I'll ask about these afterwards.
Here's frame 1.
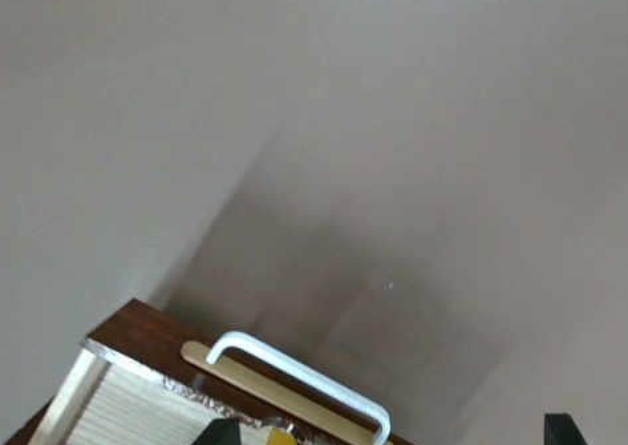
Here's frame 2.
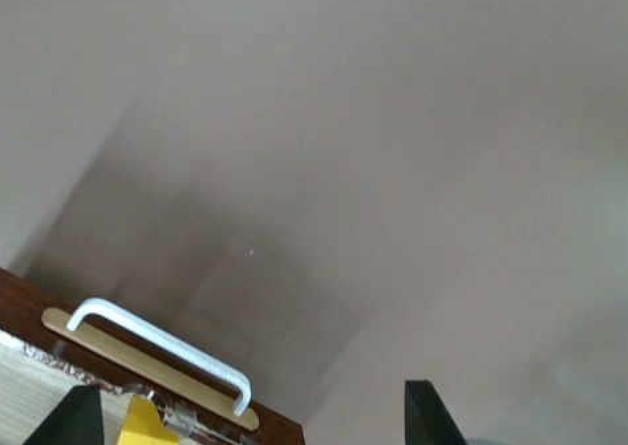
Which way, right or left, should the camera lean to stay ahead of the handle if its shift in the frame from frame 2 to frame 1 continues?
right
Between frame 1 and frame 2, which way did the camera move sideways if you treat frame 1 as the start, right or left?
right
